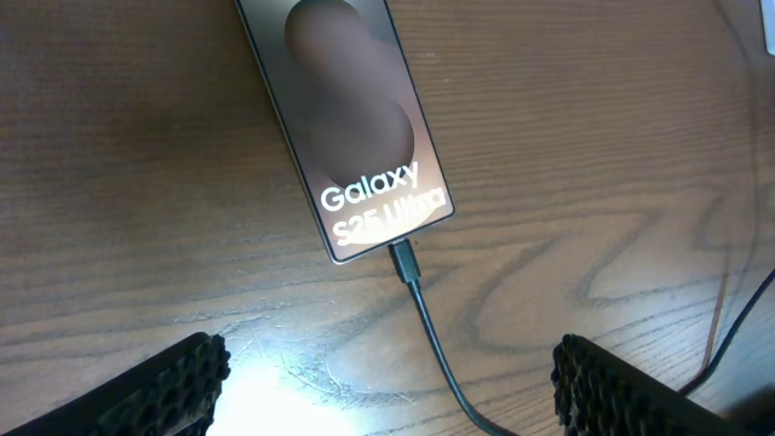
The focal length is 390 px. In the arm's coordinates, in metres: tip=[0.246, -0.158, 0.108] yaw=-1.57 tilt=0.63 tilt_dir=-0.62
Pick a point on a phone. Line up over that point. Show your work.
Phone: at (323, 41)
Spot straight below the gripper: (298, 292)
Error right in the image ~ 0.007 m
Error up in the image ~ 0.130 m
Image right, in the arm's axes = (cos(yaw), sin(yaw)) = (cos(-1.57), sin(-1.57)) = (0.001, -1.000)
Image up, in the arm's axes = (-sin(yaw), cos(yaw)) = (1.000, 0.001)
Move = error right * image right + error up * image up = 0.007 * (0.001, -1.000) + 0.130 * (1.000, 0.001) = (0.130, -0.007) m
Target = tip + move = (0.246, -0.158) + (0.130, -0.007) = (0.376, -0.165) m
Distance to move = sqrt(0.130**2 + (-0.007)**2) = 0.130 m
Already lined up (within 0.02 m)? 0.130 >= 0.02, so no
